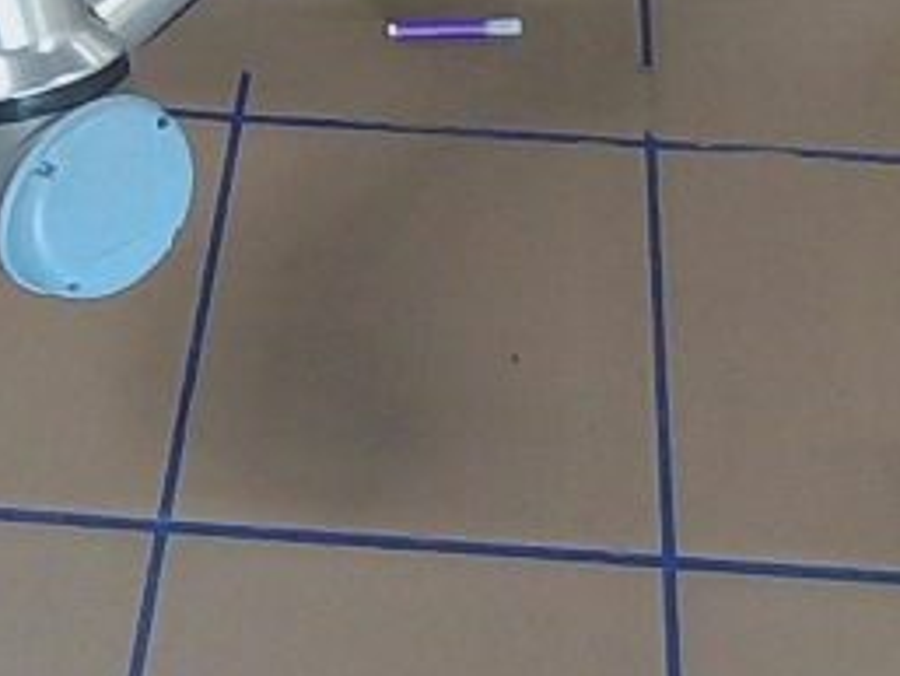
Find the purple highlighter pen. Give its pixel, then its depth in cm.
(478, 29), 131.4 cm
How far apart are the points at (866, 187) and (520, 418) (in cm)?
41.0
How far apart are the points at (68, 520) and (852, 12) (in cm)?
91.1
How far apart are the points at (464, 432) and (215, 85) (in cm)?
43.6
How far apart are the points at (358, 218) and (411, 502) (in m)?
0.273
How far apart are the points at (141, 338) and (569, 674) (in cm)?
44.7
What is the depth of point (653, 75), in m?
1.290
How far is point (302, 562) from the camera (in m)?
1.008
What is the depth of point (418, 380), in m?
1.096
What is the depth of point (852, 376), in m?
1.100
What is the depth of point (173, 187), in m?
0.736
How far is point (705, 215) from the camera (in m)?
1.193
